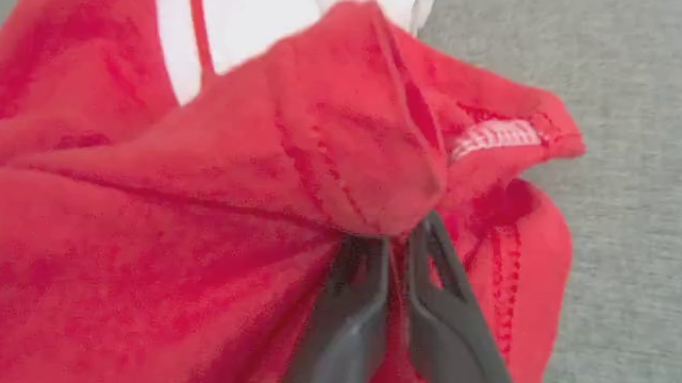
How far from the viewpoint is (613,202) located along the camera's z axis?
14.0 centimetres

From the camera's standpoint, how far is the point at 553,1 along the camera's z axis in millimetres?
172

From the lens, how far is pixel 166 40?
0.156 m

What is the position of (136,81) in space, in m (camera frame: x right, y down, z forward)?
(-0.059, -0.032, 0.155)

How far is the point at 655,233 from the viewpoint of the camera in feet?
0.440

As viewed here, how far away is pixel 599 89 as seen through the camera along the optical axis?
0.506 ft

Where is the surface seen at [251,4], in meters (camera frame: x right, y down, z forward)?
(-0.027, -0.057, 0.160)

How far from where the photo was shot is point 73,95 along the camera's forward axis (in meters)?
0.151

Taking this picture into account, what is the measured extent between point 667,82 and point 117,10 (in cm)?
16.6

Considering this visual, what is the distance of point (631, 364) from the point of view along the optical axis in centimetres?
12.4

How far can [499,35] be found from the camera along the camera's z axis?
169 mm

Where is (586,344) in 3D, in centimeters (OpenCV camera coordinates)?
(6.1, 3.8, 12.7)

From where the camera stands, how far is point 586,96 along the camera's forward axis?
15.4 centimetres
